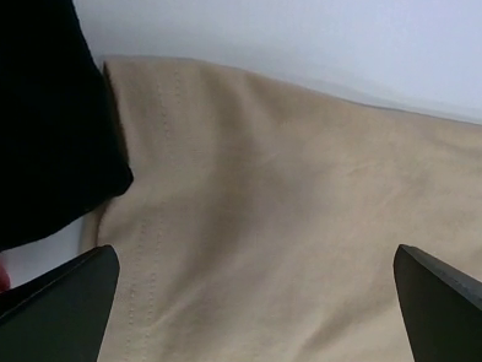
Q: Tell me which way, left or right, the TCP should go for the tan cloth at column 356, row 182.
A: right
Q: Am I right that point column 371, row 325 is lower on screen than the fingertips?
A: yes
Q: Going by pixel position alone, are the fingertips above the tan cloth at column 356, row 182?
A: no
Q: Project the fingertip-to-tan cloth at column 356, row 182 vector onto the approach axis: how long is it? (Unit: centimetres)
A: 4.5 centimeters
